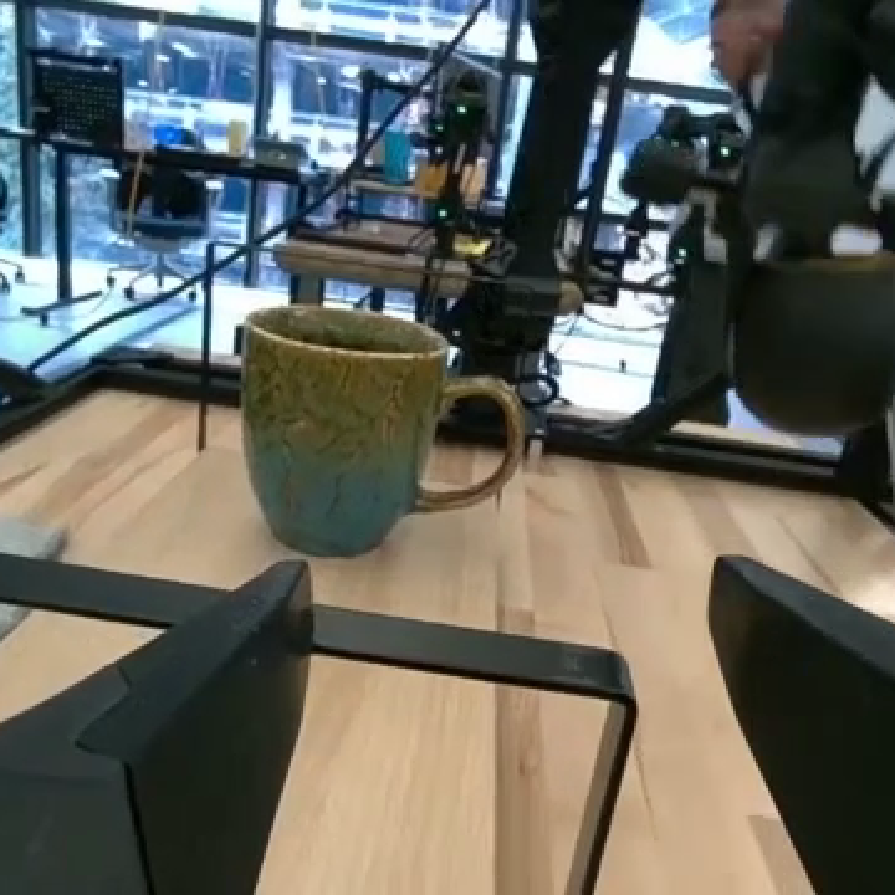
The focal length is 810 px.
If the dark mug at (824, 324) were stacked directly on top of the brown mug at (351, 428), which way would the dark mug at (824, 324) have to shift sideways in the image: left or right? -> left
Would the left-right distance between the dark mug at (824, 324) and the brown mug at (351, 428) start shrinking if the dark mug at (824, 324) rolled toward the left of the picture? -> yes
